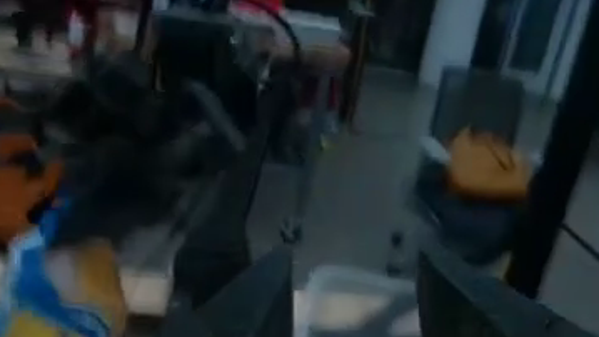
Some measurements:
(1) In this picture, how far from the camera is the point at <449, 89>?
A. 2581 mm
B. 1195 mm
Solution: A
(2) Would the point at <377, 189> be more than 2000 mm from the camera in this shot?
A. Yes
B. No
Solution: A
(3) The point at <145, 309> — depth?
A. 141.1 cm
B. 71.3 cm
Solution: B
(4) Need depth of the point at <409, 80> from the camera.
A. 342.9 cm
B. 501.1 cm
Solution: B
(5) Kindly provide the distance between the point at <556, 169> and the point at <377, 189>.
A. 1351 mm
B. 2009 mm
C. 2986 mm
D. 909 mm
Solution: C
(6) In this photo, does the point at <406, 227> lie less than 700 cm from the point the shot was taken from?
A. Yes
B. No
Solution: A
